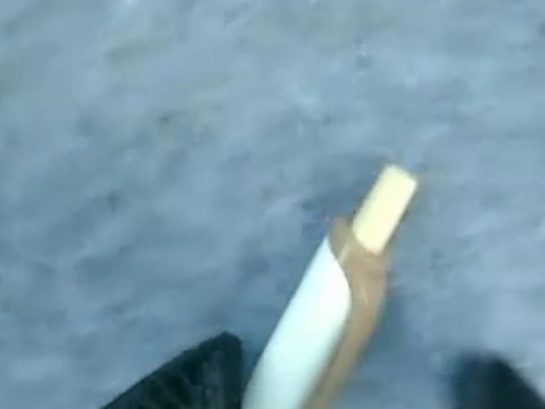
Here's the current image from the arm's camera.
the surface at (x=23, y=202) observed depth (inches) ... 4.5
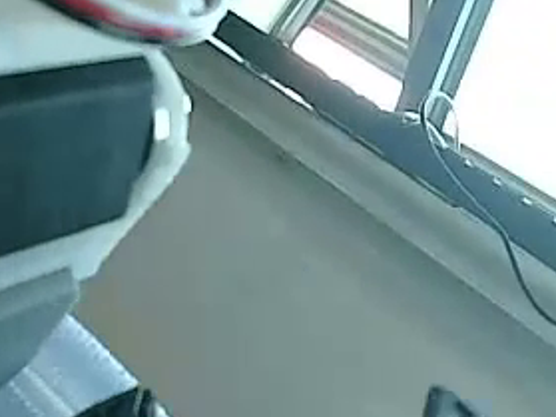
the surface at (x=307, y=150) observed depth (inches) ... 23.0
